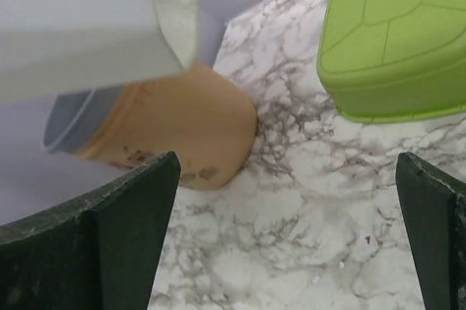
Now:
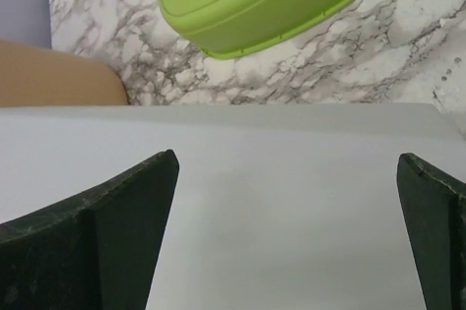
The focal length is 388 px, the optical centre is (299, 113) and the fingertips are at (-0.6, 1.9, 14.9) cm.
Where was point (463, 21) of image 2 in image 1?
out of view
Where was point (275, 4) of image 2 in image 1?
[419, 85]
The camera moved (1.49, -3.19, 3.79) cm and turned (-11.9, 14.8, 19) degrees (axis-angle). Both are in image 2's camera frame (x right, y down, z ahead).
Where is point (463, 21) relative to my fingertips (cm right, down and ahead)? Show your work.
Same point in image 1: out of view, so can't triangulate
Depth by eye: about 33.2 cm
Right of the camera: about 14.2 cm
Down from the camera: about -8.0 cm
From the fingertips = (right, down, depth) - fingertips = (14.2, -8.0, 33.2) - (-0.6, 1.9, 14.9) = (14.8, -9.9, 18.3) cm
Between the fingers? no
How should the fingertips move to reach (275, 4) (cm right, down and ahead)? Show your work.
Same point in image 1: (419, 85)
Lens distortion: small
With the camera's turn undone = (419, 85) rotated by (11.9, -14.8, -19) degrees = (291, -16)
Disparity in y = -16 - 4 = -20 px
Pixels from centre = -16 - 113 = -129 px
Depth = (focal length * move down - pixels from centre * move ahead) / disparity = (388 * (-3.19) - (-129) * 3.79) / (-20) = (-1237.72 - (-488.91)) / (-20) = -748.81 / (-20) = 37.4 cm
Right of the camera = (x - centre x) * depth / focal length = (275 - 299) * 37.4 / 388 = -2.3 cm
Down from the camera = (y - centre y) * depth / focal length = (4 - 113) * 37.4 / 388 = -10.5 cm
From the fingertips = (right, down, depth) - fingertips = (-2.3, -10.5, 37.4) - (-0.6, 1.9, 14.9) = (-1.7, -12.4, 22.5) cm
Between the fingers? no
